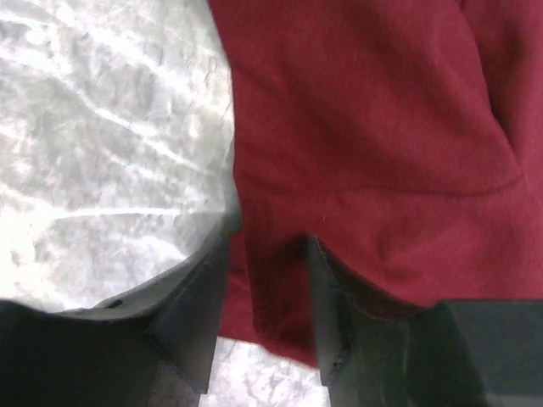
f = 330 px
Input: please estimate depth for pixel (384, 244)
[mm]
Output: 166
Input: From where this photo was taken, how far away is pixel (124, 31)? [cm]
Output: 13.1
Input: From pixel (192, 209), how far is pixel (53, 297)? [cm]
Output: 9.3
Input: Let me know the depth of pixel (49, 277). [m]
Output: 0.175
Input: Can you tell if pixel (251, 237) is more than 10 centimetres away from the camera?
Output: yes
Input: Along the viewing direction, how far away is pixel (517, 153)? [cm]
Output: 13.5
